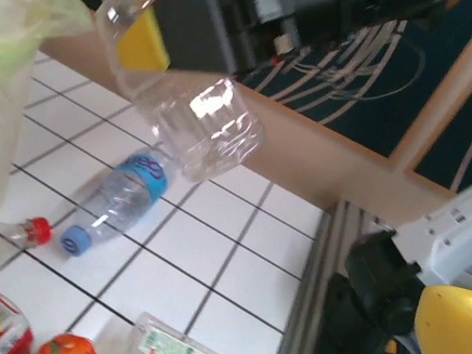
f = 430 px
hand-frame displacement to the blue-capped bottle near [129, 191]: Left 9.0 cm, down 20.6 cm, forward 37.7 cm
